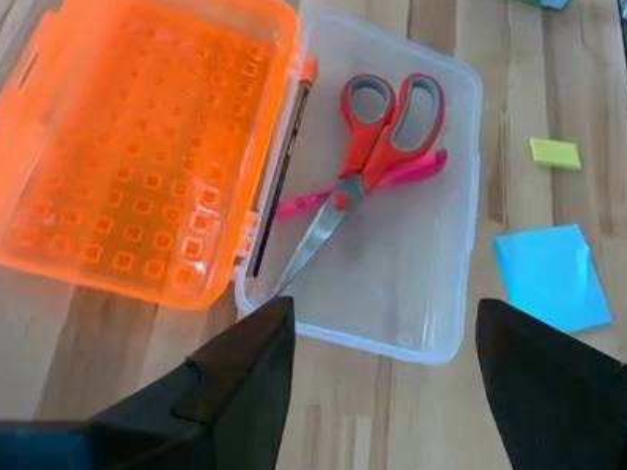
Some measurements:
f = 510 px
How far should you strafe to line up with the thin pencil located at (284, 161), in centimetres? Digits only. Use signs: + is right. -5.0
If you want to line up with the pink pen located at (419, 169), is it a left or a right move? right
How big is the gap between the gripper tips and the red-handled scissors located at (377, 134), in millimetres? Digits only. 252
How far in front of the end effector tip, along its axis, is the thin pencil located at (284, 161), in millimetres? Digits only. 209
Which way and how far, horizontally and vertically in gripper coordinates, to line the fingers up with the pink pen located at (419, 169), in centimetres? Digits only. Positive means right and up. (3.8, -2.2)
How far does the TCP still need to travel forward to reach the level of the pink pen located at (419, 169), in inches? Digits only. 9.9
